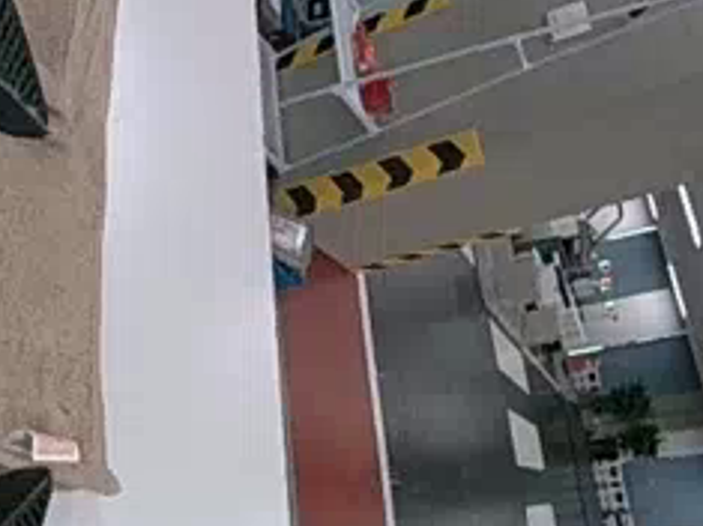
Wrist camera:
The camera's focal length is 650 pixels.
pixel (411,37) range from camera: 252.2 cm.
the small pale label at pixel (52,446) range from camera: 24.7 cm.
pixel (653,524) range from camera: 1336.2 cm.
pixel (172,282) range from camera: 42.2 cm.
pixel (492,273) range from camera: 701.8 cm.
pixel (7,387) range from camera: 26.2 cm.
